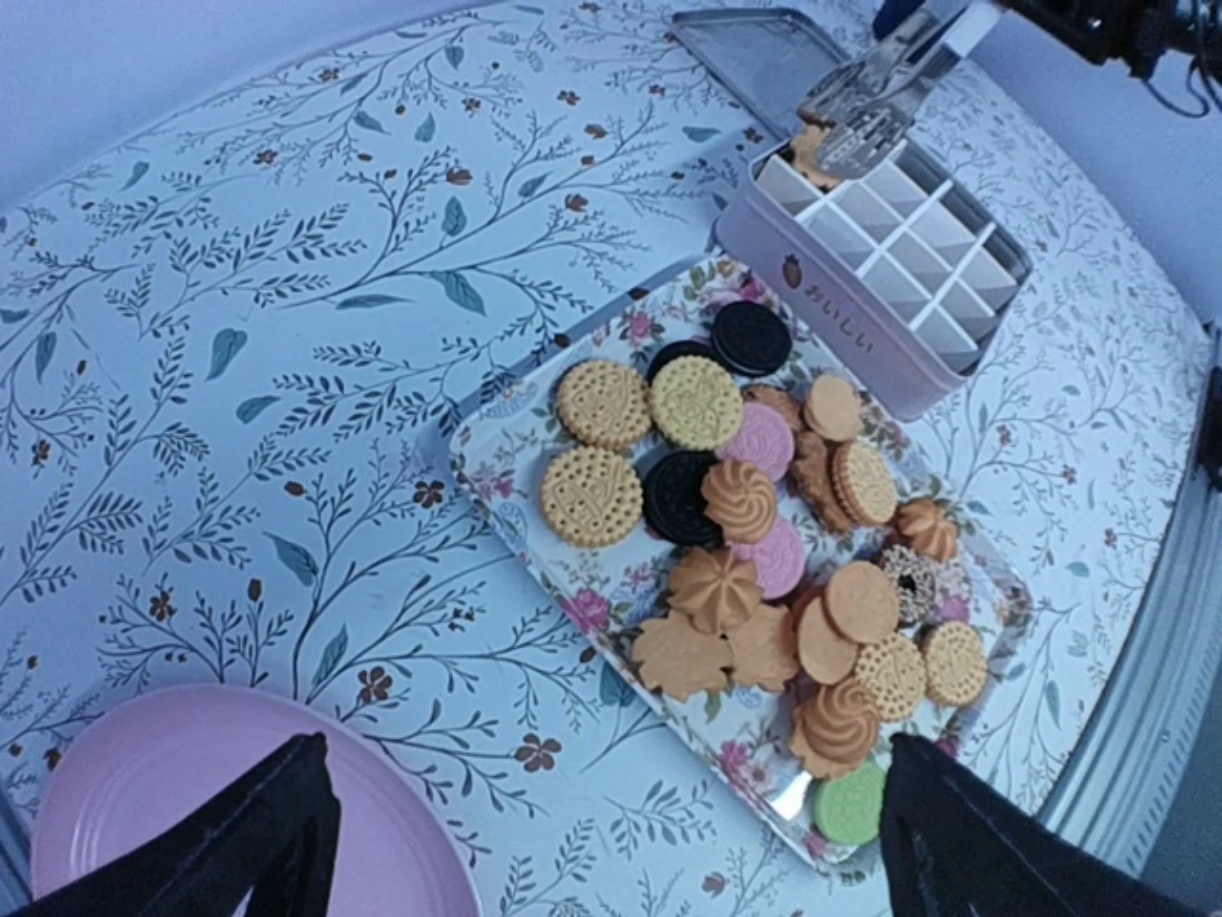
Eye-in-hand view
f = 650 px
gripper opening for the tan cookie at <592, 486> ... 46 mm
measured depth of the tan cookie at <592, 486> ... 296 mm
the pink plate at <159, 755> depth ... 206 mm
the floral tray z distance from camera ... 305 mm
